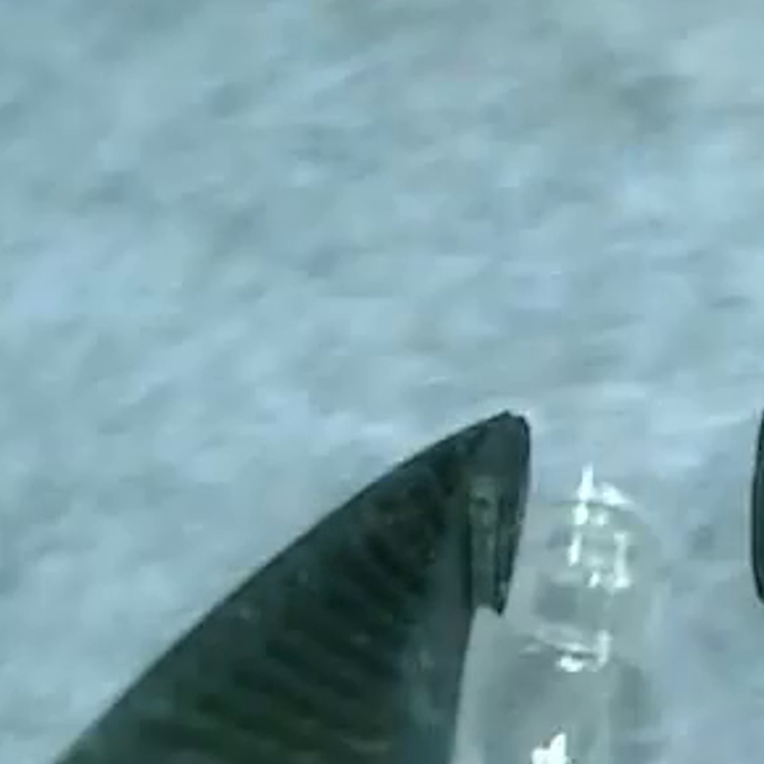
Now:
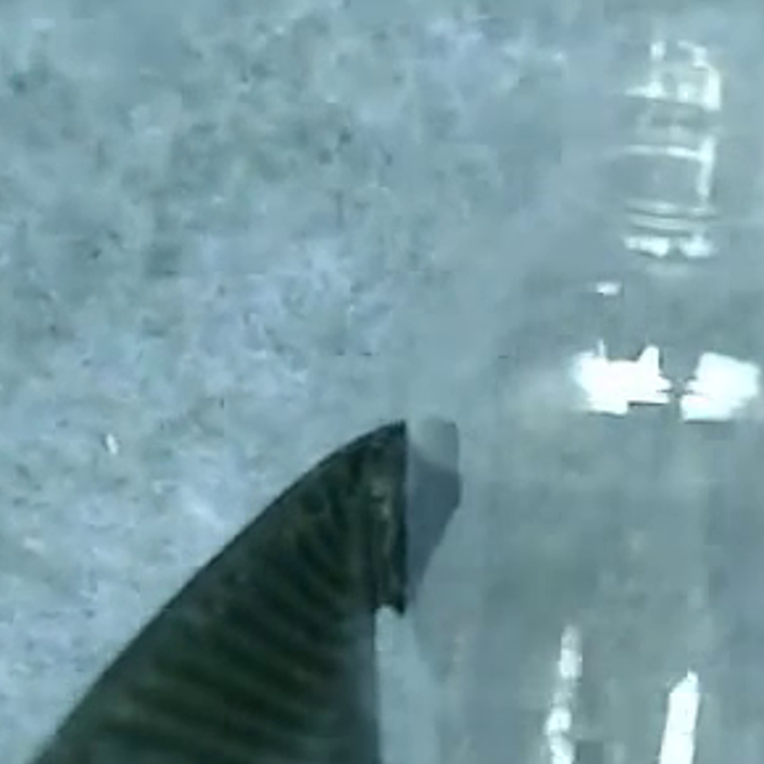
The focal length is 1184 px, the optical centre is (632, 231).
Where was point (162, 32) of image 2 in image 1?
[42, 382]
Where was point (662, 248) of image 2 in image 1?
hidden
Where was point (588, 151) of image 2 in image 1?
hidden
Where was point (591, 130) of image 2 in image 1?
hidden
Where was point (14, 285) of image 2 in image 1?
out of view
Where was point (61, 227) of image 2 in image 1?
out of view
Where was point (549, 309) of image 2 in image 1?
hidden
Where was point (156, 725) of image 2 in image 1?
on the gripper
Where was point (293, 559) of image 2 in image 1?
on the gripper
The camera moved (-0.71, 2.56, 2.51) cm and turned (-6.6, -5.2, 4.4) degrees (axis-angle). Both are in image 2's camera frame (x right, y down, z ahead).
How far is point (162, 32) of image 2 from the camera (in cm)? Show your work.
In image 1: (42, 382)
Lens distortion: small
With the camera's turn undone = (42, 382) rotated by (6.6, 5.2, -4.4) degrees = (183, 280)
Parallax in y = 280 - 32 = 248 px
Pixels from centre = 280 - 231 = 49 px
Depth = (focal length * move down - pixels from centre * move ahead) / parallax = (1184 * 2.56 - 49 * 2.51) / 248 = (3031.04 - 122.99) / 248 = 2908.05 / 248 = 11.7 cm
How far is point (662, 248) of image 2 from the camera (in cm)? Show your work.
In image 1: hidden, so can't triangulate
Depth ≈ 12.3 cm
